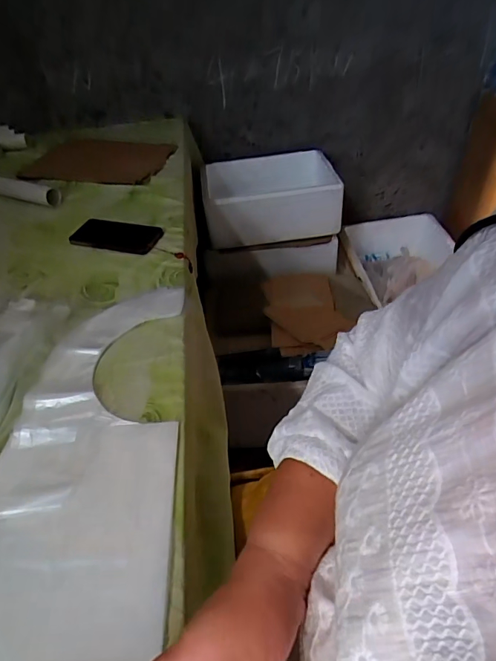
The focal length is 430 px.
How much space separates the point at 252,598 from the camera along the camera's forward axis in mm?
286

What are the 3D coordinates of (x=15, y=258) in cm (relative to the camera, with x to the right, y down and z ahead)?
(-41.1, -12.8, 76.5)

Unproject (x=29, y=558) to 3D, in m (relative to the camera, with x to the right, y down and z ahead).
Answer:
(-0.207, 0.216, 0.409)

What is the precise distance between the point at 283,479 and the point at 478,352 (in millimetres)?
190

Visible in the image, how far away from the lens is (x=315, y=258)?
136.6 centimetres

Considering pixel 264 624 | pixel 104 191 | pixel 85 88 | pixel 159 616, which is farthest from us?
pixel 85 88

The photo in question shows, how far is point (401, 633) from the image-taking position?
0.695ft

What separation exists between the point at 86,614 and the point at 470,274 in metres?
0.405

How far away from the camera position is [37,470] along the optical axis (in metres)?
0.471

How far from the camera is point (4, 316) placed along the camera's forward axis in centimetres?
65.9

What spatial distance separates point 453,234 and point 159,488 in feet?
5.078

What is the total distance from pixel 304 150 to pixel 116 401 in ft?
3.906

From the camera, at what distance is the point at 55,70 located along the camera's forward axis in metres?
1.015

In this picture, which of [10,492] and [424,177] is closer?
[10,492]

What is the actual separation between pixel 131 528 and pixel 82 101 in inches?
42.88

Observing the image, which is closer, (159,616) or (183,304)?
(159,616)

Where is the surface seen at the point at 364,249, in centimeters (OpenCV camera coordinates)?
(45.1, -31.3, 168.1)

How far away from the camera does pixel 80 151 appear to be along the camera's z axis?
3.574ft

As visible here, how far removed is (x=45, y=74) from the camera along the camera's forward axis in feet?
3.354

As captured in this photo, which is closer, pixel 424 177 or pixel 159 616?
pixel 159 616

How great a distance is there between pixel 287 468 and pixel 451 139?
157.7 centimetres

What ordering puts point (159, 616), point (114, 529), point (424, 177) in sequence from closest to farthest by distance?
point (159, 616), point (114, 529), point (424, 177)

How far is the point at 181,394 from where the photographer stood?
1.792ft
